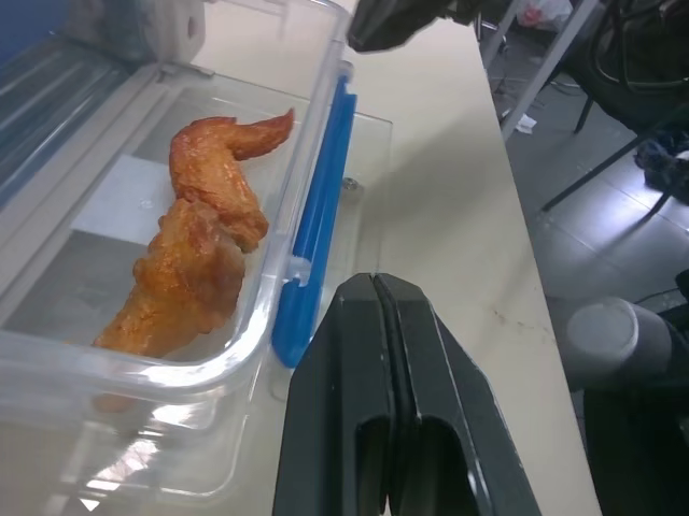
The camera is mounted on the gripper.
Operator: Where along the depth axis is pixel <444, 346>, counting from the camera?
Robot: 0.068 m
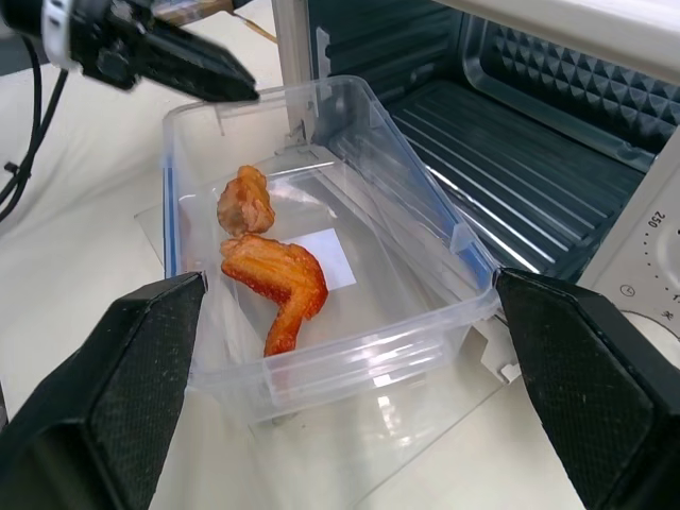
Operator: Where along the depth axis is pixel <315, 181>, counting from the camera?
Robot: 0.349 m
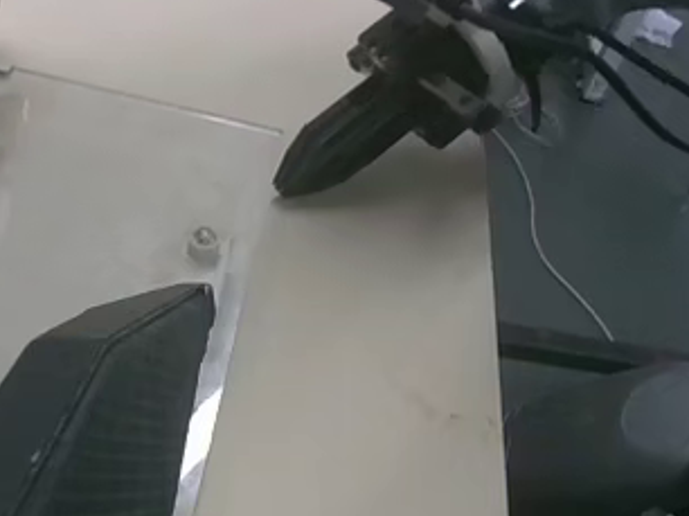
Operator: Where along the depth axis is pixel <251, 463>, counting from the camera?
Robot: 0.328 m
